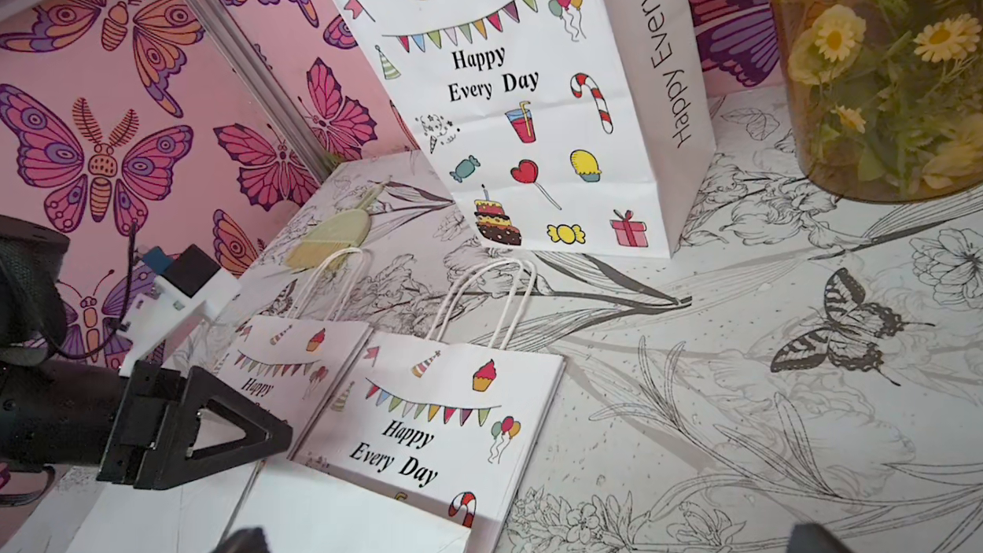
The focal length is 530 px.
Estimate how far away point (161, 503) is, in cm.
46.8
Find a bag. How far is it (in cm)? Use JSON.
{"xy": [483, 15], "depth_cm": 36.6}
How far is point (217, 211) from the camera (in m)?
0.816
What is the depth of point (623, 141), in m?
0.390
